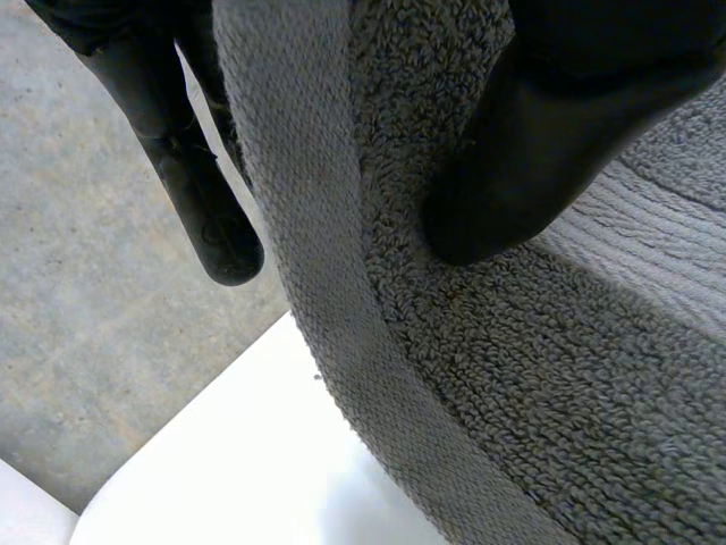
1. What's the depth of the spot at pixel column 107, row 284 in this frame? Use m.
around 0.474 metres
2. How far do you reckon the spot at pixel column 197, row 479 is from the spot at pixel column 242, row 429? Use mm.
around 50 millimetres
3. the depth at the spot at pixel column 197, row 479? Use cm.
around 35.8 centimetres
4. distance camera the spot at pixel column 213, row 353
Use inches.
around 20.5 inches
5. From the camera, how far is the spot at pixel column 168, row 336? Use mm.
around 501 millimetres
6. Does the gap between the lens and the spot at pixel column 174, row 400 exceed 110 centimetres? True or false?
false
